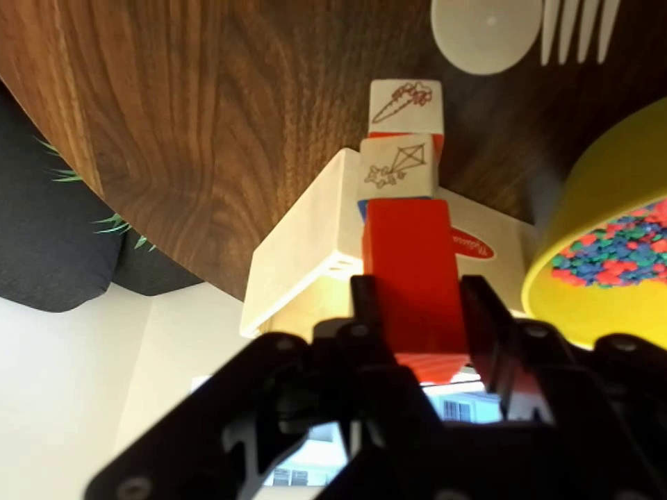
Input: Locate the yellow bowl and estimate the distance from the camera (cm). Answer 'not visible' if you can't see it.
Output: (640, 139), 19.6 cm
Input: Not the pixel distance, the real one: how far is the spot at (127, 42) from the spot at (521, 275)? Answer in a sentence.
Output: Taking depth into account, the spot at (127, 42) and the spot at (521, 275) are 22.2 cm apart.
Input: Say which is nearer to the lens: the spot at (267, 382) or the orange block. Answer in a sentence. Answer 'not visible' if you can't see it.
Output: Comparing how far the spot at (267, 382) and the orange block are from the camera, the nearer is the spot at (267, 382).
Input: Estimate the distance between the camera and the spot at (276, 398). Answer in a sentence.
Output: The spot at (276, 398) lies at roughly 11.0 cm from the camera.
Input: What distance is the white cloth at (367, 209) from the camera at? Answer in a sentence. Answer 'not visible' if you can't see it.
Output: not visible
